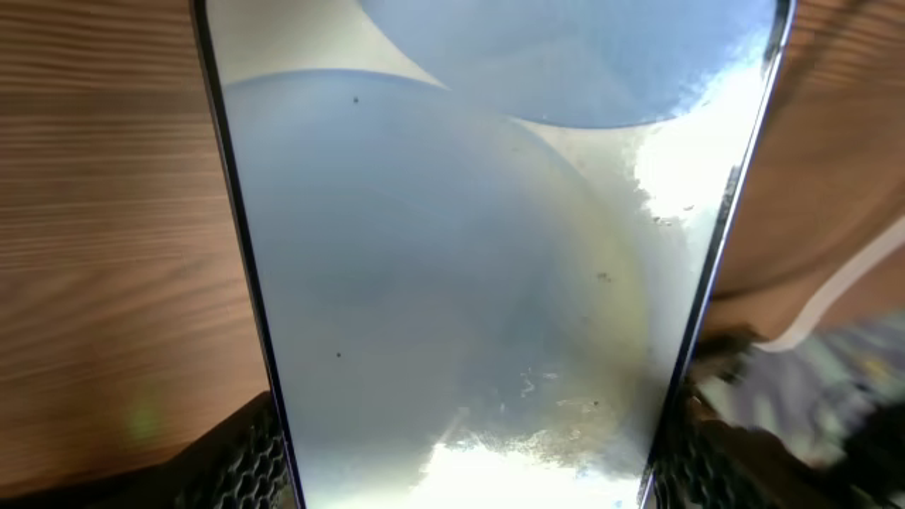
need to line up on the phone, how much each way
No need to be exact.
right 1 centimetre, up 6 centimetres
